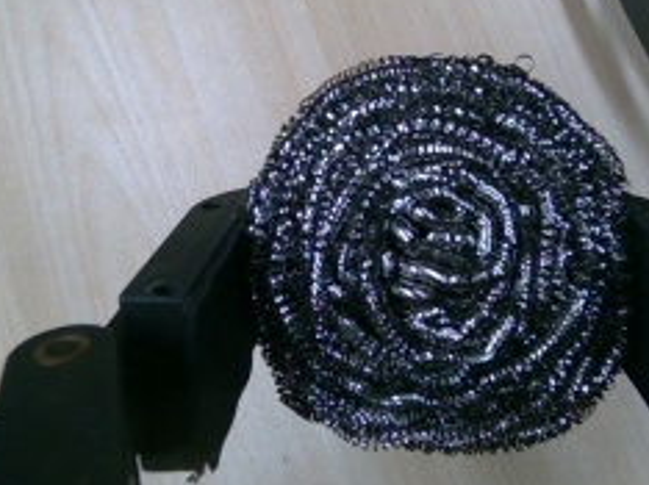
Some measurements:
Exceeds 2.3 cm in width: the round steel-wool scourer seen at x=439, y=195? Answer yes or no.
yes
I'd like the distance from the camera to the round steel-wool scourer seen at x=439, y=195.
77 mm
